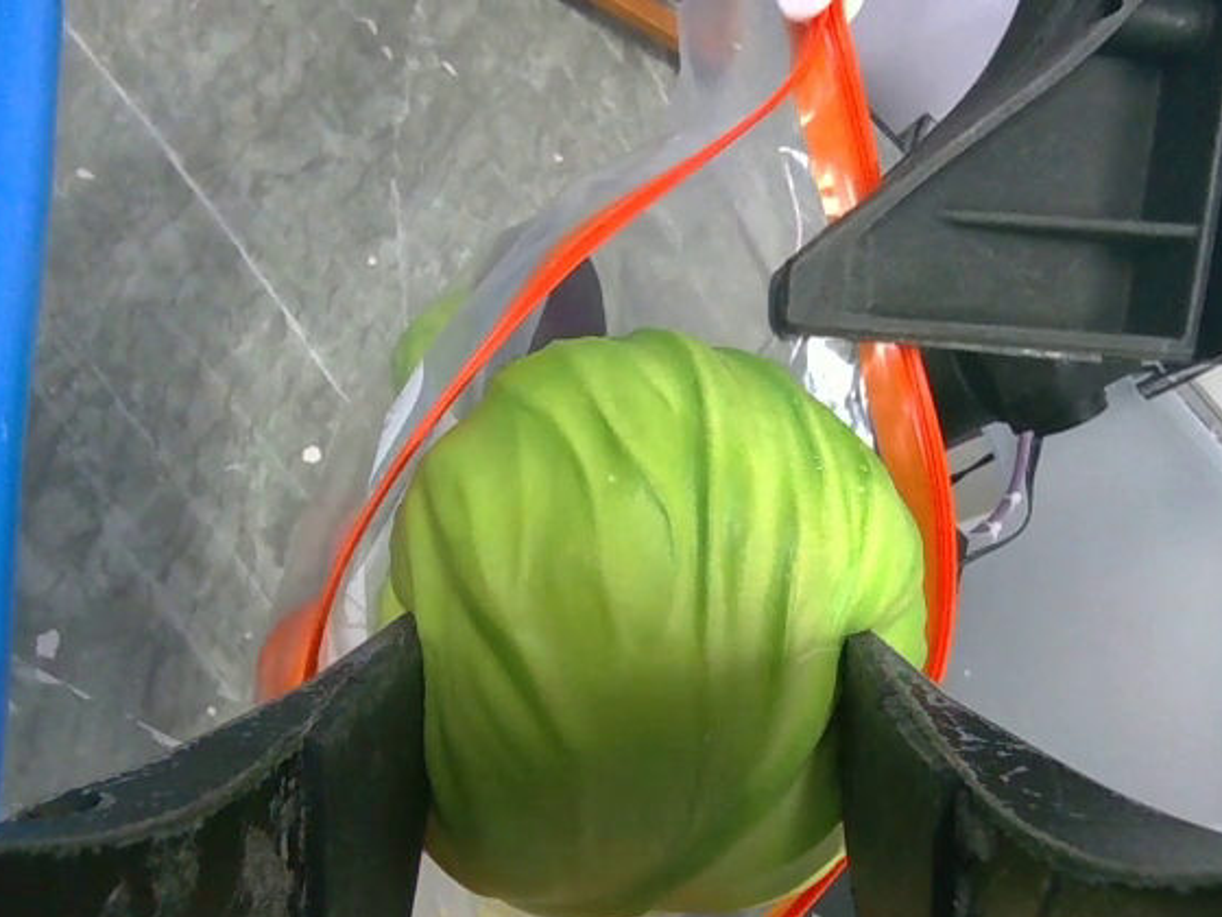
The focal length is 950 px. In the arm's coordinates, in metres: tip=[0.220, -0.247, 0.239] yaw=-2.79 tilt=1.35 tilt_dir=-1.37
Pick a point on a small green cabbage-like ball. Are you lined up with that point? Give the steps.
Small green cabbage-like ball: at (655, 540)
Where the gripper would land if it went straight down: (644, 640)
Offset right in the picture ≈ -0.015 m
Offset up in the picture ≈ 0.005 m
Picture right, in the arm's axes = (cos(yaw), sin(yaw)) = (cos(-2.79), sin(-2.79)) = (-0.939, -0.344)
Picture up, in the arm's axes = (-sin(yaw), cos(yaw)) = (0.344, -0.939)
Move = offset right × picture right + offset up × picture up = -0.015 × (-0.939, -0.344) + 0.005 × (0.344, -0.939) = (0.016, 0.000) m
Goal = tip + move = (0.220, -0.247) + (0.016, 0.000) = (0.236, -0.247) m
Distance to move = √(0.016² + 0.000²) = 0.016 m
Lined up (within 0.02 m)? 0.016 < 0.02, so yes
